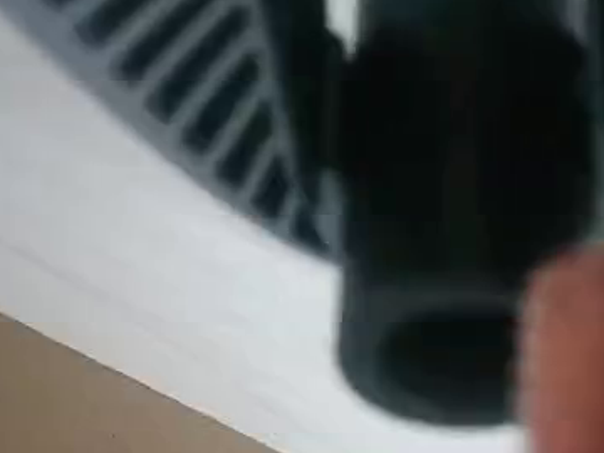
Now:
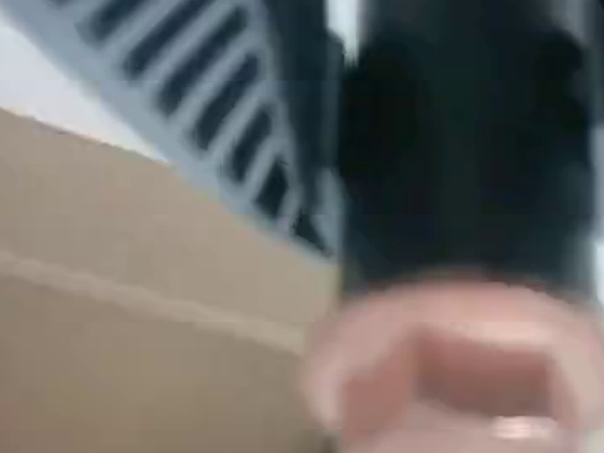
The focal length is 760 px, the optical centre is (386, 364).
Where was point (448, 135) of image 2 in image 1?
moved
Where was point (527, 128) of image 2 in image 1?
moved
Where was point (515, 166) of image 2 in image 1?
moved
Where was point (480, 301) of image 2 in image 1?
moved
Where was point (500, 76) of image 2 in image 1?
moved
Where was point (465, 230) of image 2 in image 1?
moved
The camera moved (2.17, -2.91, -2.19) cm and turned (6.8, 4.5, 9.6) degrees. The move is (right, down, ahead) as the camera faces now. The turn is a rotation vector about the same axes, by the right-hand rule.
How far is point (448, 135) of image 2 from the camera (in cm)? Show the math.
Same point in image 1: it moved, so can't triangulate
Depth by eye ≈ 11.1 cm
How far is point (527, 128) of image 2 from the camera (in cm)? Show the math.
Same point in image 1: it moved, so can't triangulate
Depth by eye ≈ 11.3 cm
